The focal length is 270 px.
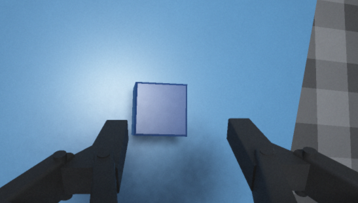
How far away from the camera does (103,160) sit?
3.50 inches

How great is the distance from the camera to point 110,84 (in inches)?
7.56

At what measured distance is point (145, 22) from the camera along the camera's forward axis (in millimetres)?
203

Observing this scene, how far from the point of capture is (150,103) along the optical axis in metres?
0.164

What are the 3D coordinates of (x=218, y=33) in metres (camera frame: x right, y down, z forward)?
(0.031, -0.055, 0.215)

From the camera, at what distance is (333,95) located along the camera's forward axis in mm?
233

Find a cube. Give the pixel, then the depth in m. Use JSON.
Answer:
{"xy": [160, 109], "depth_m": 0.165}

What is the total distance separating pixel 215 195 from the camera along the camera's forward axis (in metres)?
0.201

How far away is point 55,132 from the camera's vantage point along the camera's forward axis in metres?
0.181

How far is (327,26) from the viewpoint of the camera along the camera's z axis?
0.240m

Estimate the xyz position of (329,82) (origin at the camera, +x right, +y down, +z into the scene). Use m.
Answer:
(0.125, -0.017, 0.234)
